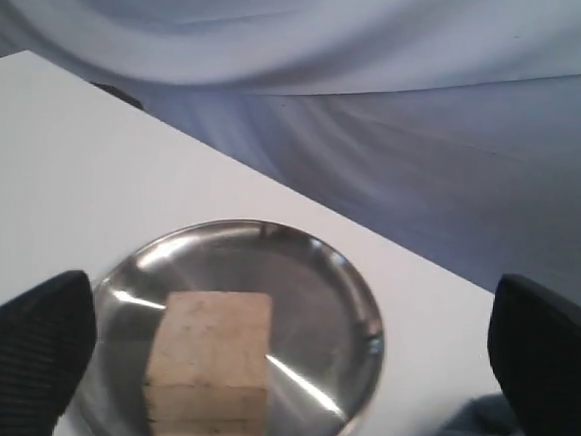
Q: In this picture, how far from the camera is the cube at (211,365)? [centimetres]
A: 33.0 cm
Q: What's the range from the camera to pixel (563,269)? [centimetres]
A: 101.5 cm
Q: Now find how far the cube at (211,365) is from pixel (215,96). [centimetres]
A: 98.5 cm
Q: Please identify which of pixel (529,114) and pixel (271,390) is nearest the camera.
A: pixel (271,390)
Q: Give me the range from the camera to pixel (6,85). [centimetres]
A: 72.5 cm
